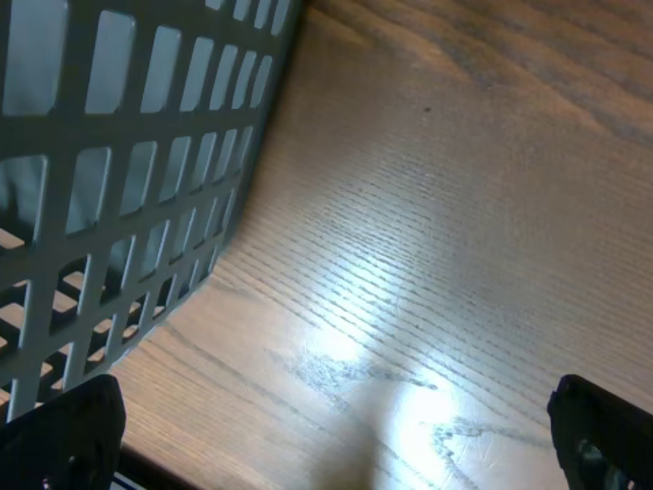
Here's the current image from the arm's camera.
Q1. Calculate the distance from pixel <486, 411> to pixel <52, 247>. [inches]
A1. 10.5

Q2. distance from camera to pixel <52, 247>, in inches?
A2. 4.8

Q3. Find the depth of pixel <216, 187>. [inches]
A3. 8.6

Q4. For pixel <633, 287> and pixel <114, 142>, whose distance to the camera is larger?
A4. pixel <633, 287>

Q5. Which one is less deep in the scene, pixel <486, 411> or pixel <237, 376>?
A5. pixel <486, 411>

